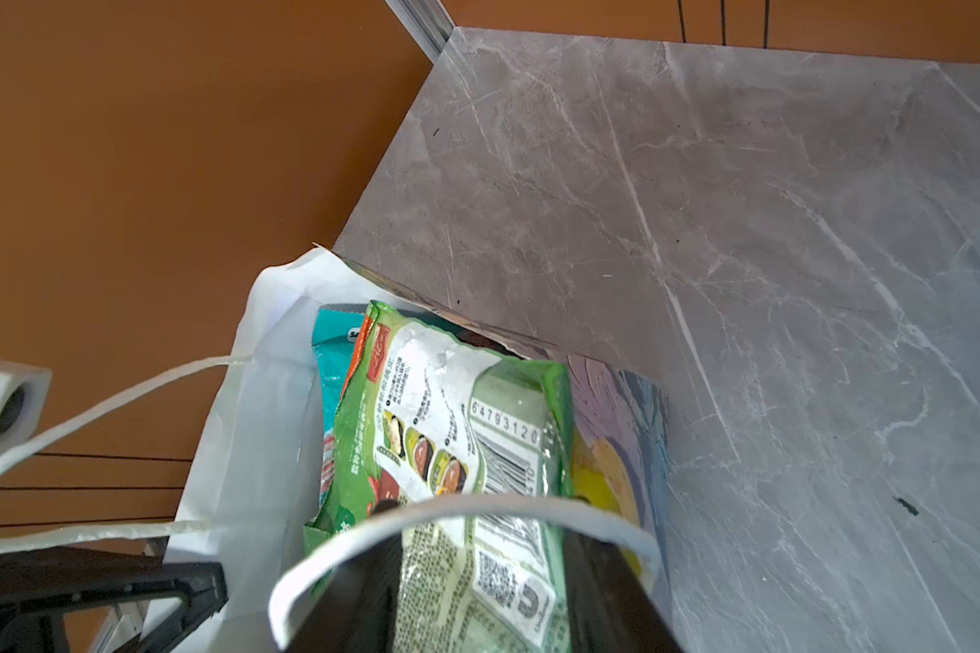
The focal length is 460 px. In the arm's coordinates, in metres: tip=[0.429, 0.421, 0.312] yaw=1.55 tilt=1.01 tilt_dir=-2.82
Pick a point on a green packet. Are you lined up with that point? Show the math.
Green packet: at (452, 415)
Going straight down, the gripper lands at: (484, 523)
Offset right in the image ≈ -0.036 m
Offset up in the image ≈ 0.029 m
Image right, in the arm's axes = (cos(yaw), sin(yaw)) = (cos(1.55), sin(1.55)) = (0.021, 1.000)
Image up, in the arm's axes = (-sin(yaw), cos(yaw)) = (-1.000, 0.021)
Move = offset right * image right + offset up * image up = -0.036 * (0.021, 1.000) + 0.029 * (-1.000, 0.021) = (-0.030, -0.035) m
Goal = tip + move = (0.429, 0.421) + (-0.030, -0.035) = (0.399, 0.386) m
Distance to move = sqrt((-0.030)^2 + (-0.035)^2) = 0.046 m
Lined up (within 0.02 m)? 0.046 >= 0.02, so no
